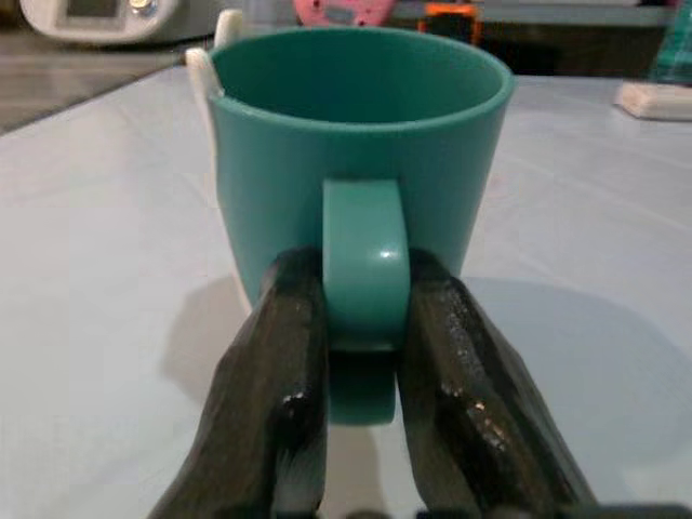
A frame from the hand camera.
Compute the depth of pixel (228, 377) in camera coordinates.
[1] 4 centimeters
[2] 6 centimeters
[2] 6 centimeters
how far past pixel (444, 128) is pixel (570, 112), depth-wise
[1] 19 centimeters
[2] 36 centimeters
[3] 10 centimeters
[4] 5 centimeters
[2] 36 centimeters
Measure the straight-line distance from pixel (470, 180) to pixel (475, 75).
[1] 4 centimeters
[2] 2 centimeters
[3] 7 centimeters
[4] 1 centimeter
[1] 4 centimeters
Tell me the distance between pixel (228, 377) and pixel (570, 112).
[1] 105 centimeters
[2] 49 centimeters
[2] 49 centimeters
